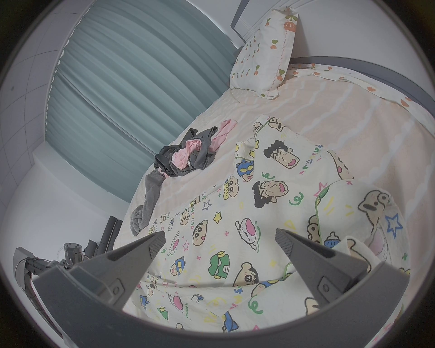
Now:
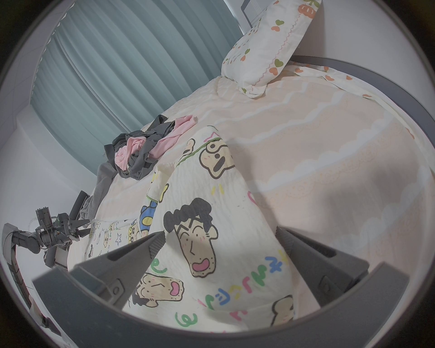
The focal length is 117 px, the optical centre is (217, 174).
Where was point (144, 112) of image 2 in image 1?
[164, 133]
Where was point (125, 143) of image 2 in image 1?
[177, 149]
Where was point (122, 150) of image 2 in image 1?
[179, 152]
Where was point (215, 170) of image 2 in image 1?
[278, 129]
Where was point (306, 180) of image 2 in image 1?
[317, 125]
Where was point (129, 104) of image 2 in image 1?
[149, 128]
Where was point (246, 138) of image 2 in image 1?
[281, 119]
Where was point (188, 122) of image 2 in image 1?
[229, 124]
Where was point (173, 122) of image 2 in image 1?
[213, 127]
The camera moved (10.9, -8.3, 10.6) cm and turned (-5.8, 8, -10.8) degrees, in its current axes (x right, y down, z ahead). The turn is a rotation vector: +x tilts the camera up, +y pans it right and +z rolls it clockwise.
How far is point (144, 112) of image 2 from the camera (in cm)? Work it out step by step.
Same point in image 1: (164, 133)
Lens distortion: too large to triangulate
Depth ≈ 113.8 cm
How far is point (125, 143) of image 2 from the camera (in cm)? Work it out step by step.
Same point in image 1: (177, 149)
Lens distortion: too large to triangulate
Depth ≈ 33.6 cm
